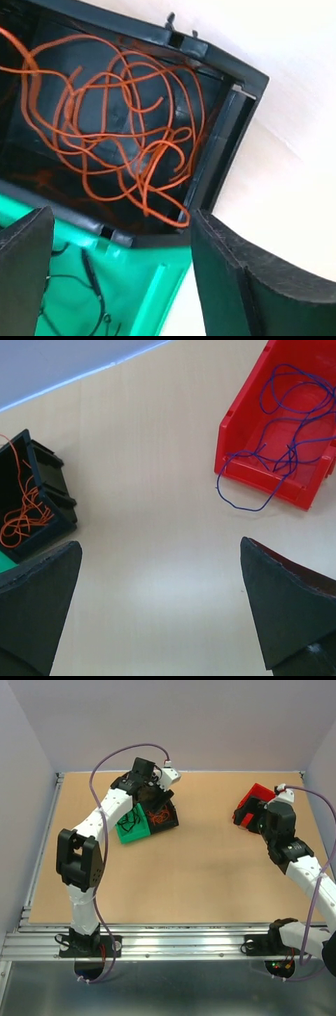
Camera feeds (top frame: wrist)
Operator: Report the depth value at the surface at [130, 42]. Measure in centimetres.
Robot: 23 cm
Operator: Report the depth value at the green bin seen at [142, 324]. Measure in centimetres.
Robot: 26 cm
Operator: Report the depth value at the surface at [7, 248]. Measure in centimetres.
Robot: 10 cm
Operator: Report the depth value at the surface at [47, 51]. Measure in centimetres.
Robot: 28 cm
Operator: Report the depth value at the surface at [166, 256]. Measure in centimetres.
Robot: 25 cm
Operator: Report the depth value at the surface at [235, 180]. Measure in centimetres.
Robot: 29 cm
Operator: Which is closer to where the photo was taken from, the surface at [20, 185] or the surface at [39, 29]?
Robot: The surface at [20, 185]
